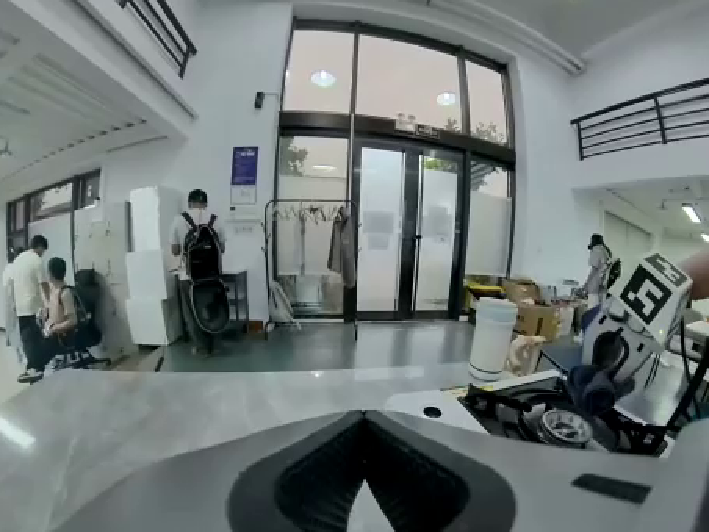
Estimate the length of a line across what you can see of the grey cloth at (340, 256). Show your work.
Actual size ≈ 76.6 cm
Edges: (338, 212), (342, 282)
Size in the image = √((342 − 338)² + (282 − 212)²) = 70 px
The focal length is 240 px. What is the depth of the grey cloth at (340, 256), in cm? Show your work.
Depth = focal length × actual size / size in the image = 240 × 76.6 / 70 = 262.6 cm
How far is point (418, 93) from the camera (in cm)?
257.8
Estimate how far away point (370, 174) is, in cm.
275.4
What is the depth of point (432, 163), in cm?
282.7
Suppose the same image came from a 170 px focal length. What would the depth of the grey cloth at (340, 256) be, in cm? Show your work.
Depth = focal length × actual size / size in the image = 170 × 76.6 / 70 = 186.0 cm
